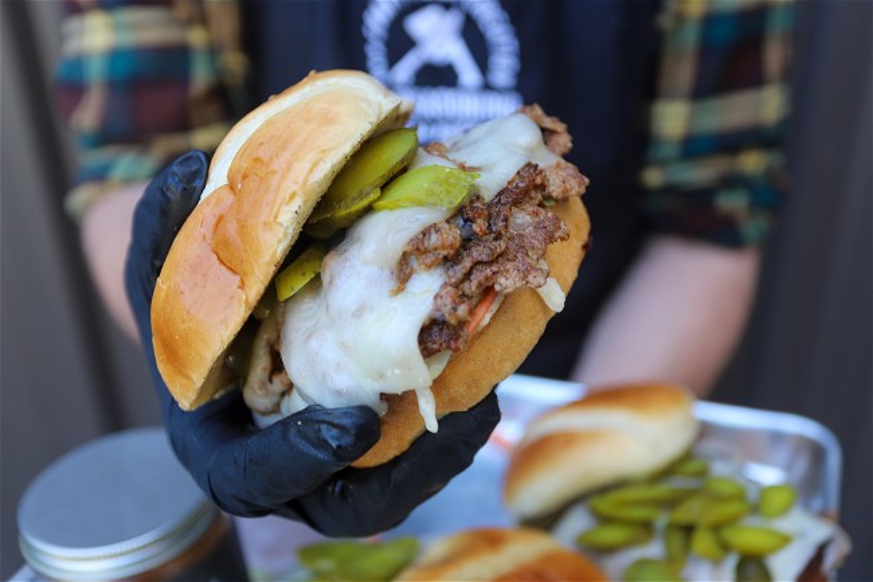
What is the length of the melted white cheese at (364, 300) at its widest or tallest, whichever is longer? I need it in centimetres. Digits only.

10.5

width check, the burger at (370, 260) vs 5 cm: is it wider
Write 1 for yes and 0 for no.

1

